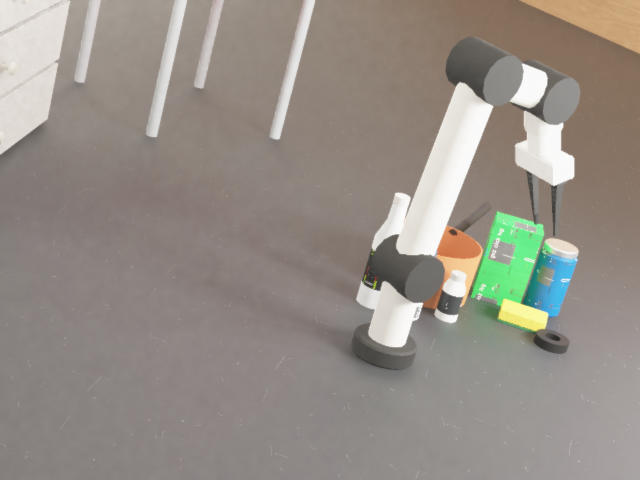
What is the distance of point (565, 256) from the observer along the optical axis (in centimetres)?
276.0

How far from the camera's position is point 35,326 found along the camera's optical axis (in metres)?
2.19

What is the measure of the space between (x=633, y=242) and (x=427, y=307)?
3.194 ft

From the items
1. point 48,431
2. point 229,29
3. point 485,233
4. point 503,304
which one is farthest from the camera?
point 229,29

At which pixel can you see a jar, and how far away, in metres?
(551, 276), 2.774 metres

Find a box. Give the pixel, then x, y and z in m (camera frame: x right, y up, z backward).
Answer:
(507, 260), at (0.389, -0.043, -2.772)

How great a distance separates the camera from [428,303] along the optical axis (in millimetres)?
2695

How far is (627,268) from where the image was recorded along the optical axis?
3.25 meters

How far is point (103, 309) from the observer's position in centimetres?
231.6

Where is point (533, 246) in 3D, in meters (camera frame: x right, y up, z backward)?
(0.440, -0.013, -2.753)

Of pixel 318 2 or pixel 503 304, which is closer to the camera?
pixel 503 304

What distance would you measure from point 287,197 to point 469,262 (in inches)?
22.58

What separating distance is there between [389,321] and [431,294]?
0.292 feet

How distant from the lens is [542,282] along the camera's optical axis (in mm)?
2786

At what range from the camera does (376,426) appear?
217.7 centimetres

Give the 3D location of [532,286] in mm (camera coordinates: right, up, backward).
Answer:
(447, -98, -2806)

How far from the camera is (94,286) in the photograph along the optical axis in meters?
2.39

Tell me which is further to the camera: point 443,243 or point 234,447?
point 443,243

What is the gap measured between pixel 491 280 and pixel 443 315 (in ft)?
0.62
